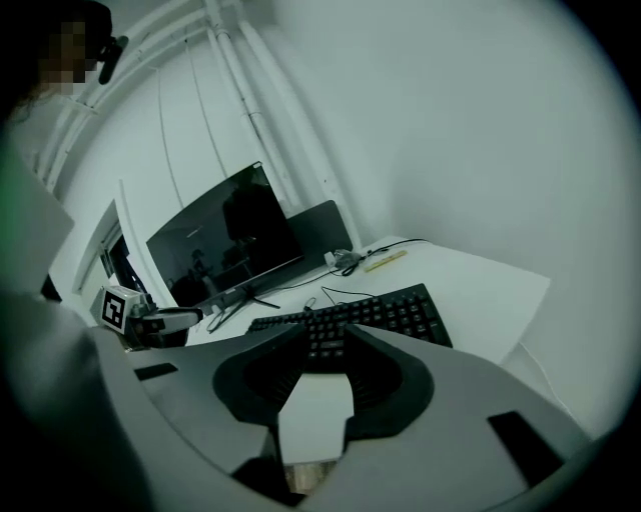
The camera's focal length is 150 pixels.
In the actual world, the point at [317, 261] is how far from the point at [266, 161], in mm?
Approx. 491 mm.
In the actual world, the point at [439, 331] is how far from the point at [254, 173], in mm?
Approx. 599 mm.
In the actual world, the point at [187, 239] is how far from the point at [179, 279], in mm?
Approx. 184 mm.
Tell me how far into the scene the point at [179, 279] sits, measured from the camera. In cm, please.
Approx. 49.3 cm.
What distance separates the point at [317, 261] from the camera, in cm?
Approx. 64.5 cm.
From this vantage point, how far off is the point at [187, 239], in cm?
Approx. 46.6 cm.
